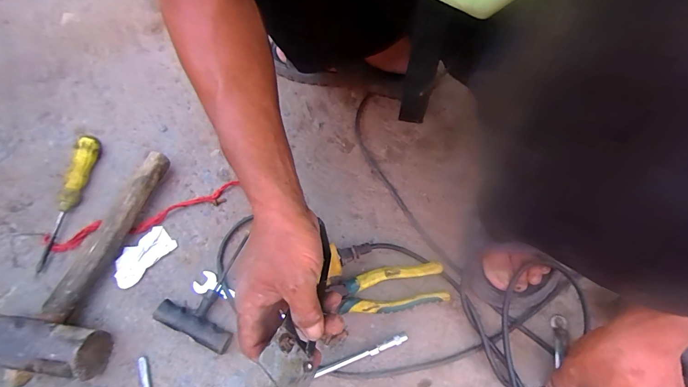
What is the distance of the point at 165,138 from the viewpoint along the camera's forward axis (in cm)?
54.4

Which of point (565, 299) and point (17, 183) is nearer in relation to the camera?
point (565, 299)

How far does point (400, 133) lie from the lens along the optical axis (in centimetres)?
56.5

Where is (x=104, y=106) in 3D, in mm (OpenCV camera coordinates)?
(-403, -146, 582)

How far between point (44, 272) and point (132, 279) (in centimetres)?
11.8

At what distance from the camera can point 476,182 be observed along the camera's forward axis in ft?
1.654

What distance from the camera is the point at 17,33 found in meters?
0.672

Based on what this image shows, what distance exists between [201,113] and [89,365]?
0.383 m

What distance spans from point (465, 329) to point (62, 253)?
528 mm

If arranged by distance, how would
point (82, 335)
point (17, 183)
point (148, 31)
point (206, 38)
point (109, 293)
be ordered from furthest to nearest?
point (148, 31) → point (17, 183) → point (109, 293) → point (82, 335) → point (206, 38)

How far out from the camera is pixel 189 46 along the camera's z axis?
0.990 ft

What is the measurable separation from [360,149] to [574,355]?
1.187 ft

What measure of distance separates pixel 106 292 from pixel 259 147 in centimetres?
30.8

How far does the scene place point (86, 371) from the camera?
1.175 feet

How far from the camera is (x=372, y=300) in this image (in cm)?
41.9

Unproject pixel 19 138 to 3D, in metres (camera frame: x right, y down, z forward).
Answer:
(-0.518, -0.088, 0.546)

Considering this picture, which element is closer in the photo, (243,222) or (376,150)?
(243,222)

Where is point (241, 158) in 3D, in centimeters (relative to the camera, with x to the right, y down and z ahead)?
(-8.6, -2.9, 29.1)

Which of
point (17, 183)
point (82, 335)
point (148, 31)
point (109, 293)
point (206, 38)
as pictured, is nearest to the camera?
point (206, 38)

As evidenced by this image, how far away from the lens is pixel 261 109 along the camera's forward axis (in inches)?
12.22

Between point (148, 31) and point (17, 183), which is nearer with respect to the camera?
point (17, 183)

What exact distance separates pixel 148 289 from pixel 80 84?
0.416 m

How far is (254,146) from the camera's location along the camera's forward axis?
0.975 ft
